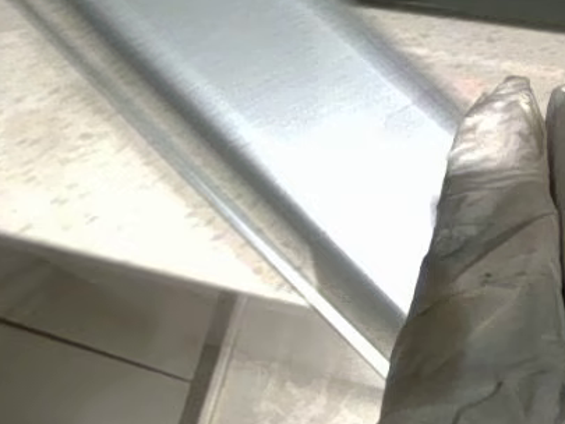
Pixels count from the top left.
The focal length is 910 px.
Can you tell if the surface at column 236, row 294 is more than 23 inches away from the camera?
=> Nope
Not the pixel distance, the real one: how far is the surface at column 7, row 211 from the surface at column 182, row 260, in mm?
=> Roughly 91 millimeters in a straight line.
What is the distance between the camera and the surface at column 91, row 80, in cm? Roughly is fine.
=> That's 47 centimeters.
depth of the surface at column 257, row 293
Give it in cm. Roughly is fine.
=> About 43 centimeters.
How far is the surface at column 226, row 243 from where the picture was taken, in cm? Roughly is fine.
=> 44 centimeters.
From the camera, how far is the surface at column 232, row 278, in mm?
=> It's about 434 millimeters away.
